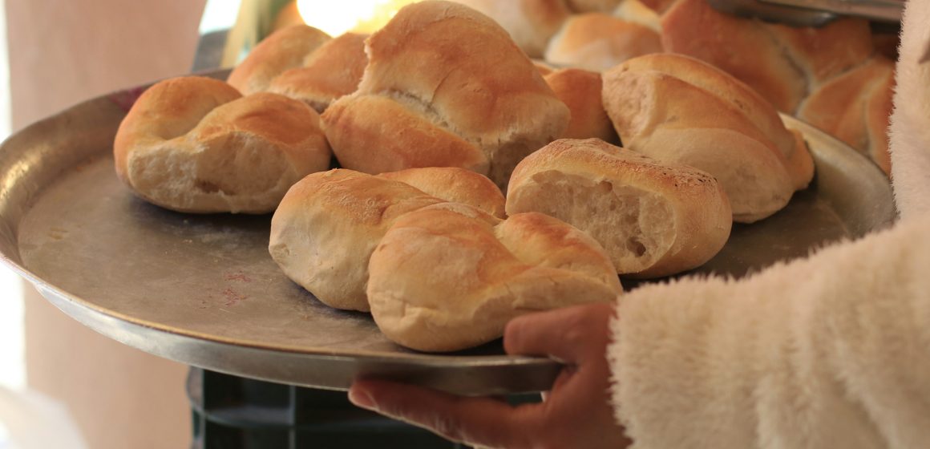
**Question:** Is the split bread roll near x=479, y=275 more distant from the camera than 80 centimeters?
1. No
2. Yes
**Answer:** 1

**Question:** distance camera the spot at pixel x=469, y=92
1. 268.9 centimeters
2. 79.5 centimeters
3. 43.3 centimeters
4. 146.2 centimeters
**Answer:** 2

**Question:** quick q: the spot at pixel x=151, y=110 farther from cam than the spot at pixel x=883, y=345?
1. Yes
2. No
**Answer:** 1

